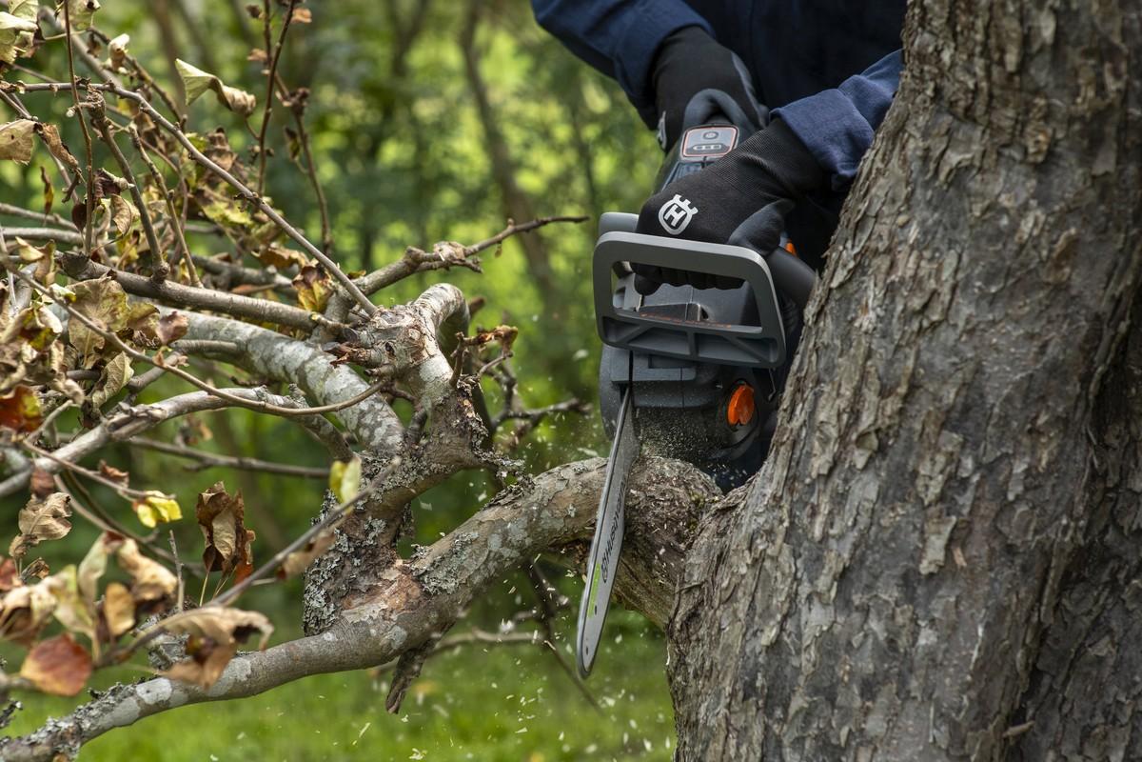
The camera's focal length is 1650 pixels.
Prompt: Determine whether the bare branch at [447, 253] is located at a distance greater than 1 metre from the camera. True or false?
Response: True.

Prompt: 3 metres: is the black glove at [732, 204] farther than that from the camera? True or false?
Response: False.

Prompt: Could you work out the distance between the chainsaw body housing at [690, 350] and the blue jacket sleeve at [845, 118]?
Response: Around 0.2 metres.

Prompt: What is the Euclidean distance between the black glove at [732, 204] and the bare branch at [447, 253]?
Response: Around 0.3 metres.

